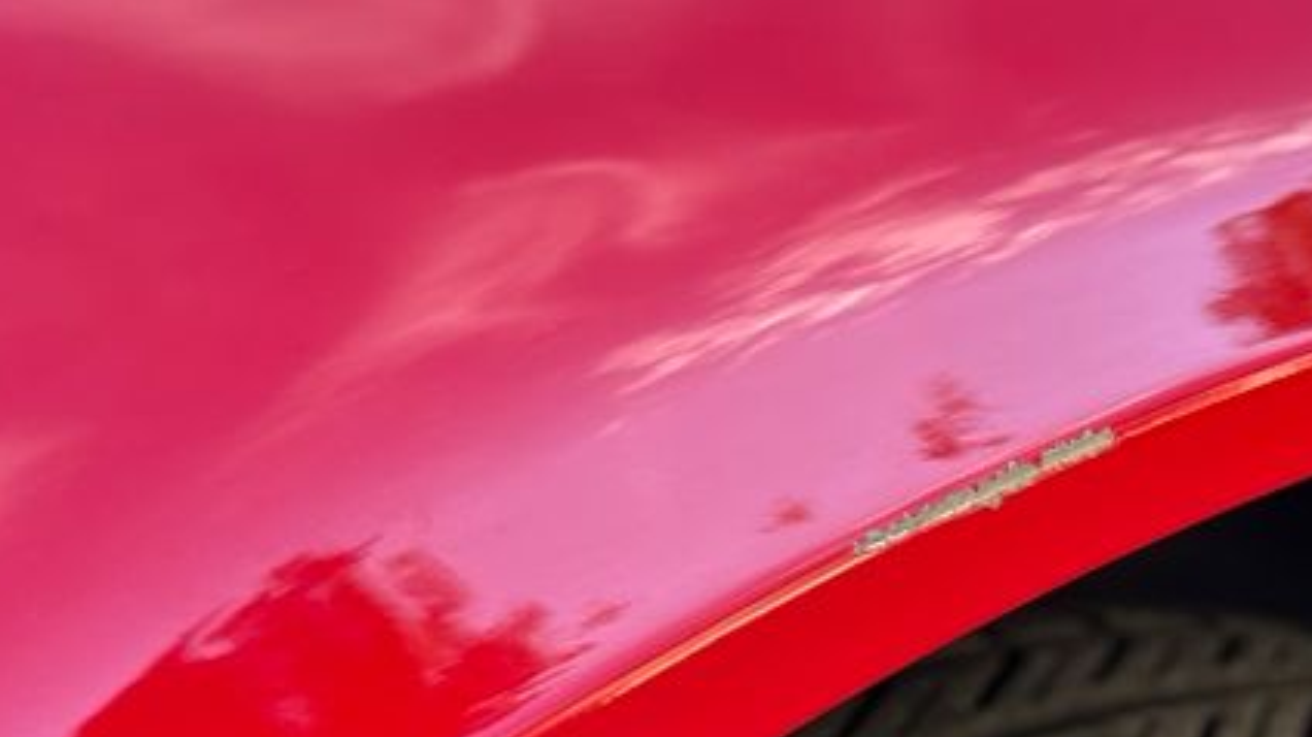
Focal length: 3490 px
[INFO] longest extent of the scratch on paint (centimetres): 3.9
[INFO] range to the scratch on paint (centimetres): 48.9
